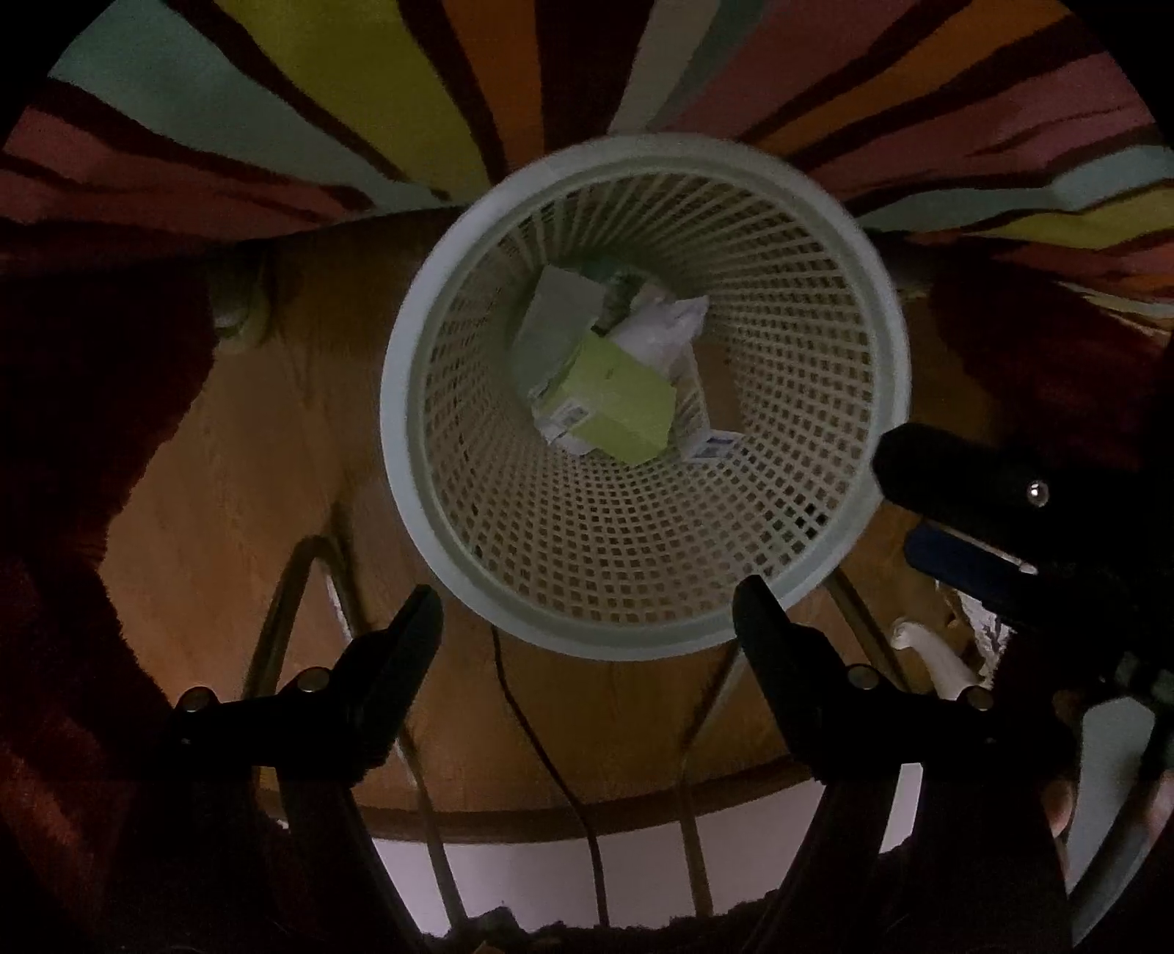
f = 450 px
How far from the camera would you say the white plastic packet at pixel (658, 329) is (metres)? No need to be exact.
0.32 meters.
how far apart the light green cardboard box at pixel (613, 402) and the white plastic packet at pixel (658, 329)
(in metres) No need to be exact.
0.08 meters.
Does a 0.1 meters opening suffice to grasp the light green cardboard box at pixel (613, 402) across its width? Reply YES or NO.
YES.
